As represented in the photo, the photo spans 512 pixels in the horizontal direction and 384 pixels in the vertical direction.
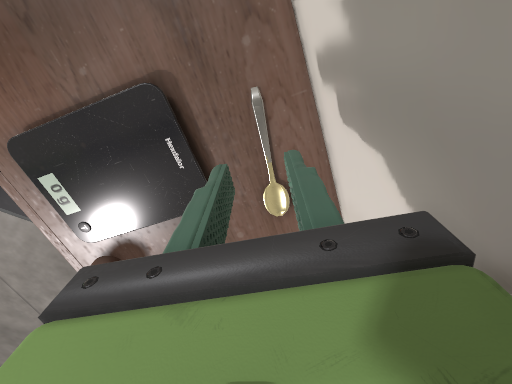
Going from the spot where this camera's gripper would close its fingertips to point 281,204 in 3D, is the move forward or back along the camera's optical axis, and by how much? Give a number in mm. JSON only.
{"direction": "forward", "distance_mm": 172}

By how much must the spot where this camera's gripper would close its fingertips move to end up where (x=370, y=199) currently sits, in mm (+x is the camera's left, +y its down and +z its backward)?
(-88, 20, -10)

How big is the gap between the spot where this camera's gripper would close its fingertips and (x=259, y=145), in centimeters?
14.4

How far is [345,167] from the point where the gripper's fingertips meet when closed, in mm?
110

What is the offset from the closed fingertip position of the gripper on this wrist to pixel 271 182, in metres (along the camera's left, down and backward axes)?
(-0.019, 0.002, -0.154)

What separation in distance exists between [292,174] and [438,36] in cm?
8.3

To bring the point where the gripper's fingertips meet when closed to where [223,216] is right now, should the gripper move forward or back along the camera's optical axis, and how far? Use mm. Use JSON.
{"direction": "back", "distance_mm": 41}

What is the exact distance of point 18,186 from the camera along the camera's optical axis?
35.5 cm

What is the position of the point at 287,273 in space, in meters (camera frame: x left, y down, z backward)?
(-0.008, 0.020, -0.062)

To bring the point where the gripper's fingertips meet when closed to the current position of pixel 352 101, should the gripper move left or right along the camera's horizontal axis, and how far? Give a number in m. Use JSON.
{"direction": "right", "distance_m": 0.062}

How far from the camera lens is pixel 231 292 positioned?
62mm

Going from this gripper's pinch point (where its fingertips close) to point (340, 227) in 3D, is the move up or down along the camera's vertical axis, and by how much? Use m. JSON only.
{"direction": "down", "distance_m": 0.025}

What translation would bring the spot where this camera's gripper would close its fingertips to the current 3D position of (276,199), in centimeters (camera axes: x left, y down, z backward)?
(-2.7, 2.5, -17.0)

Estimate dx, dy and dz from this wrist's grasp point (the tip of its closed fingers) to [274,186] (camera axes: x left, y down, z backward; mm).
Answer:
(-24, 7, -160)

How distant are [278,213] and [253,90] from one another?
6.63 inches

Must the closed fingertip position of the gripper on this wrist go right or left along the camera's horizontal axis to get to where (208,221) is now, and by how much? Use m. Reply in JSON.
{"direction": "left", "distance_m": 0.024}

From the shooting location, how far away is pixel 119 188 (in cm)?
33.3

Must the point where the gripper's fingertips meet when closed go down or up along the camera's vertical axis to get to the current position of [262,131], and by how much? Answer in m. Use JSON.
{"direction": "up", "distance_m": 0.061}

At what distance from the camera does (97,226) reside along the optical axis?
1.188ft
